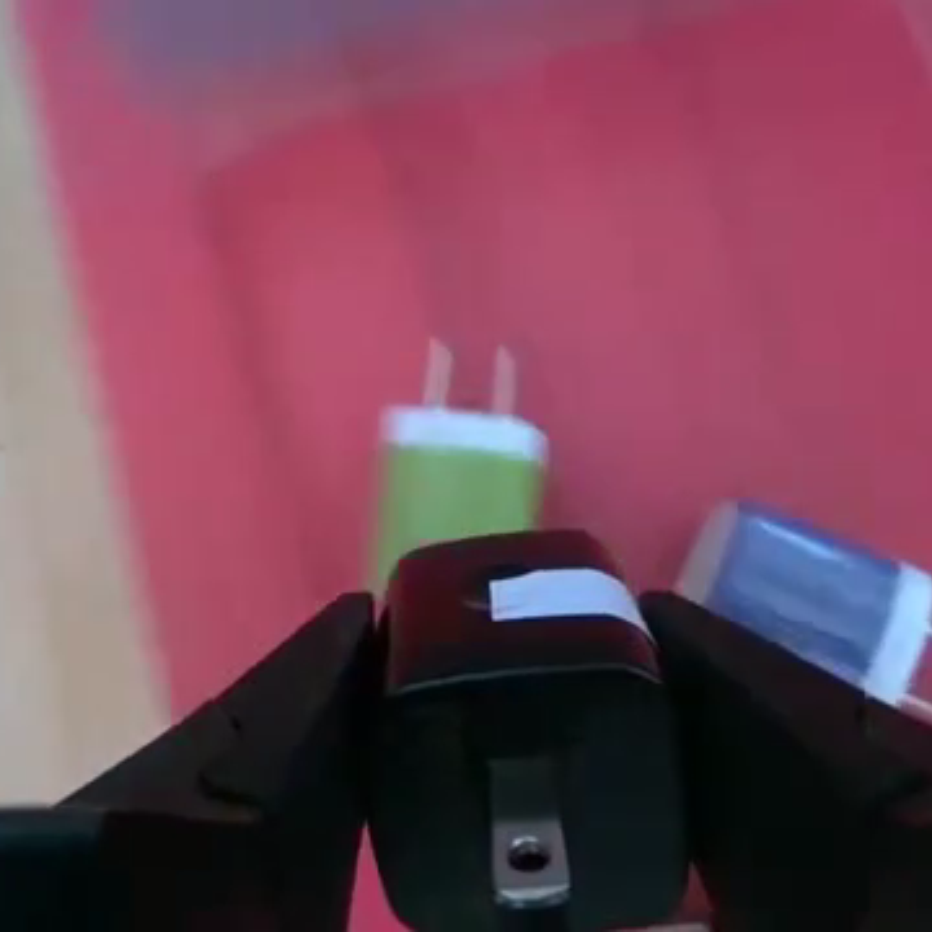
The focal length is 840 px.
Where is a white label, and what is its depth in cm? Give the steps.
Pixel: (550, 594)
Edges: (490, 590), (634, 602)
Apparent size = √((634 − 490)² + (602 − 590)²) = 144 px
Actual size ≈ 1.5 cm
Distance = focal length × actual size / apparent size = 840 × 1.5 / 144 = 8.8 cm
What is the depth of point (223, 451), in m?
0.180
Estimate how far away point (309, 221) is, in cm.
18.8
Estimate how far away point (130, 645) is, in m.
0.174
